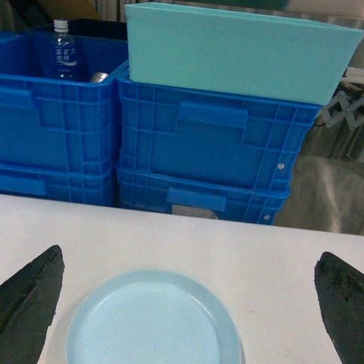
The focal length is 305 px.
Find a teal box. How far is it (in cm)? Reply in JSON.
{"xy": [233, 49], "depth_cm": 41.4}
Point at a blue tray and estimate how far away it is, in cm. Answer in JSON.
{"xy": [153, 322], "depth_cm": 35.6}
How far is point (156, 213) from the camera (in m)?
0.534
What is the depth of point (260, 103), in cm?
45.3
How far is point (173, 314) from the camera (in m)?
0.368
